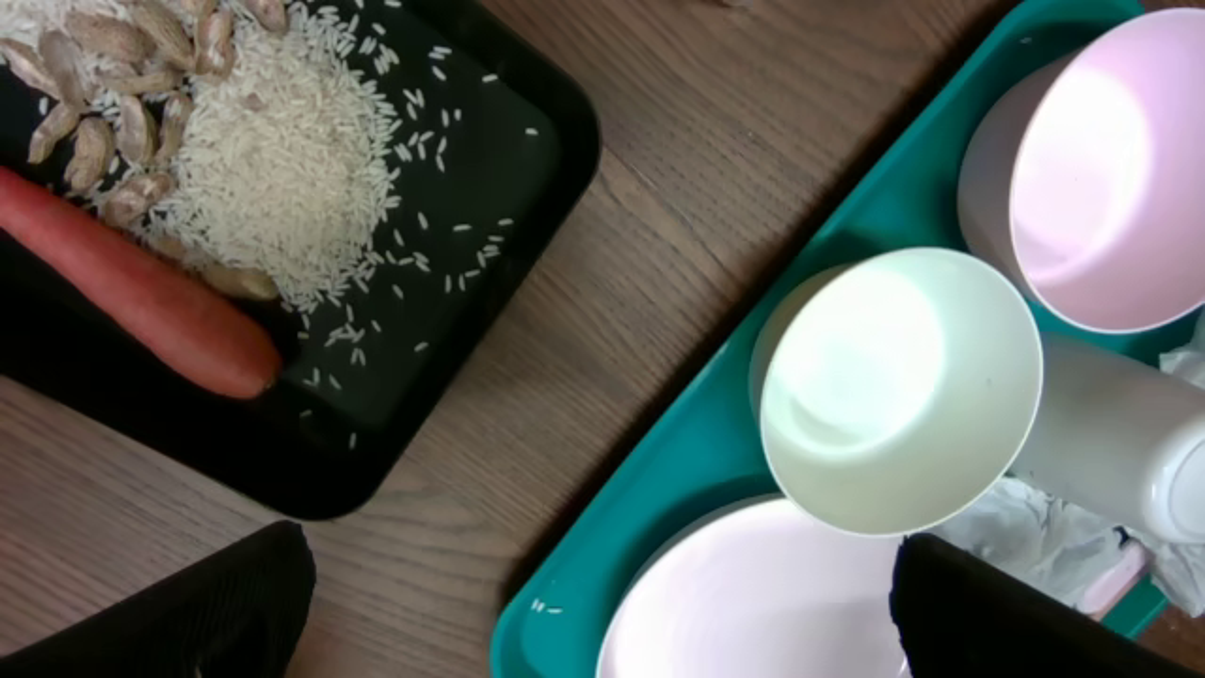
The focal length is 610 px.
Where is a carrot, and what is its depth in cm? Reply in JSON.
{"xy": [185, 322], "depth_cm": 21.7}
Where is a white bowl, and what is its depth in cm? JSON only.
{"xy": [900, 387], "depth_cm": 28.5}
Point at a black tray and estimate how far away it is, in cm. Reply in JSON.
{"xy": [277, 454], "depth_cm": 24.8}
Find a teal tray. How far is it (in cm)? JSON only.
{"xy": [691, 469], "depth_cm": 28.8}
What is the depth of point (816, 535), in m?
0.30
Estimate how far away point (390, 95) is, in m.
0.23
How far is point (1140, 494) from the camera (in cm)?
22.6
